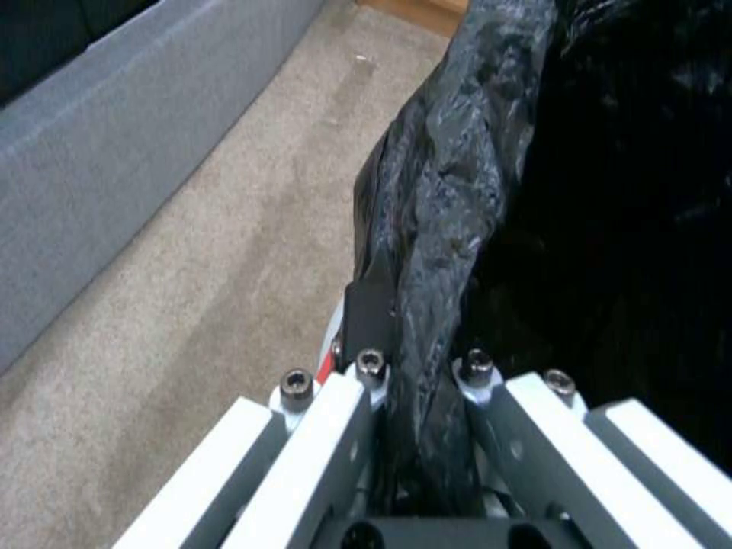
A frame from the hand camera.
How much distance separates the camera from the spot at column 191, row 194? Looks like 56.8 centimetres.
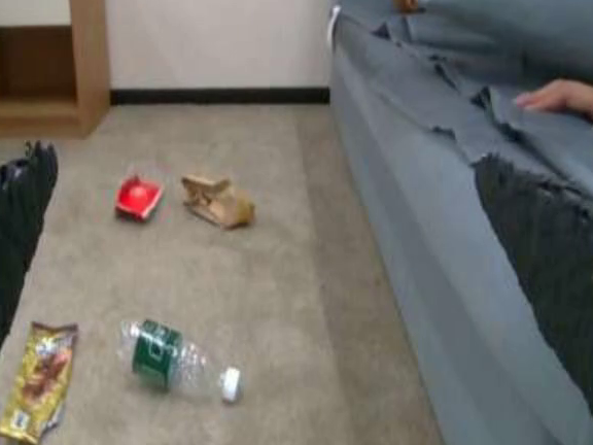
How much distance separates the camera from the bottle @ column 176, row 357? Looks like 69.3 centimetres.
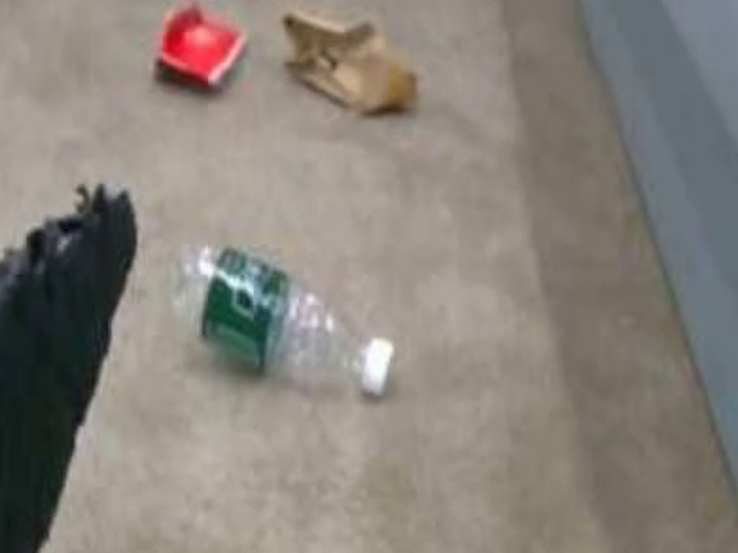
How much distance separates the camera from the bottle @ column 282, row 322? Looks like 73.0 centimetres.
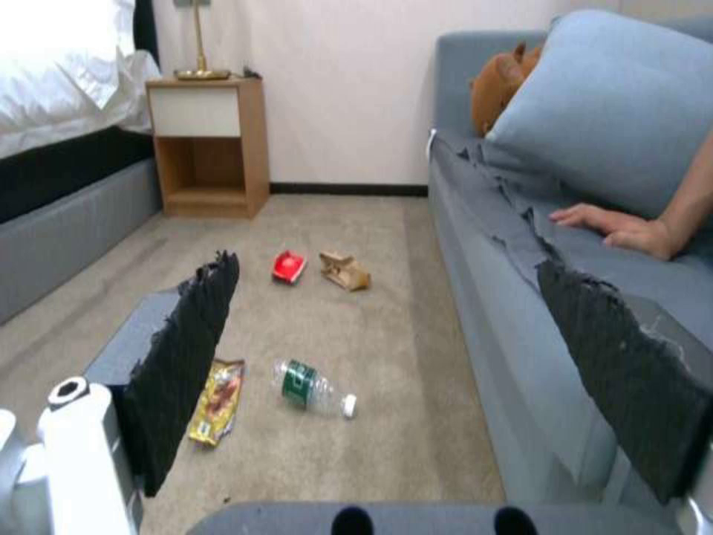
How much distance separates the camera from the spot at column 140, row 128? Looks like 149.5 centimetres.
